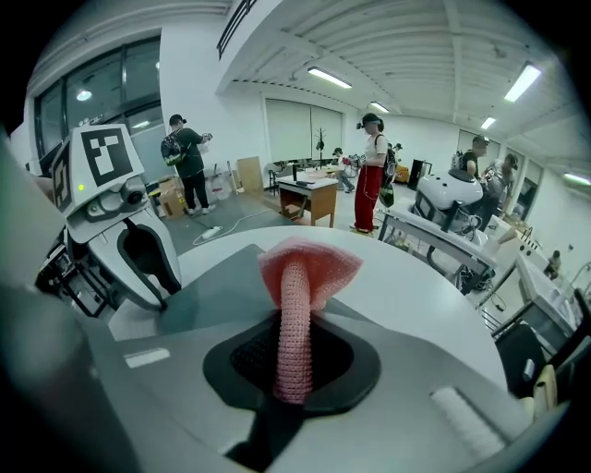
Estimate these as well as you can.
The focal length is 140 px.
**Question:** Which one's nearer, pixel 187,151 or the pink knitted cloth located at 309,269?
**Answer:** Closer: the pink knitted cloth located at 309,269

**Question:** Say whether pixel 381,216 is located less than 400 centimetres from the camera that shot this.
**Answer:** Yes

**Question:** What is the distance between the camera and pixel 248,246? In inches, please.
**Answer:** The camera is 8.0 inches from pixel 248,246.

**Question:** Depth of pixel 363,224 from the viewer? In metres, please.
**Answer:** I'd estimate 1.832 metres.

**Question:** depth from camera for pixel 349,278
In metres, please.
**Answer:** Somewhere near 0.099 metres.

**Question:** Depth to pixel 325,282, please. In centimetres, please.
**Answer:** The camera is 10.2 centimetres from pixel 325,282.

